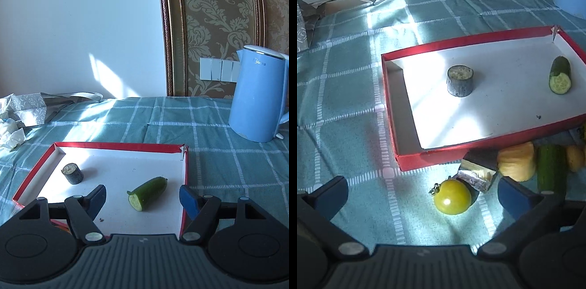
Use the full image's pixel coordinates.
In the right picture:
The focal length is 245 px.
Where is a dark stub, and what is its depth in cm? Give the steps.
Pixel: (459, 81)
Edges: (459, 65), (459, 97)
Apparent span = 97 - 65 = 32 px
Physical span ≈ 4.3 cm
Distance = focal length × physical span / apparent span = 245 × 4.3 / 32 = 32.9 cm
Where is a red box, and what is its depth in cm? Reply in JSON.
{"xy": [500, 38], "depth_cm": 37.4}
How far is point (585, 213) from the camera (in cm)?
6.8
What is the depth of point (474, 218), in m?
0.225
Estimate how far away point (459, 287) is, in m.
0.047
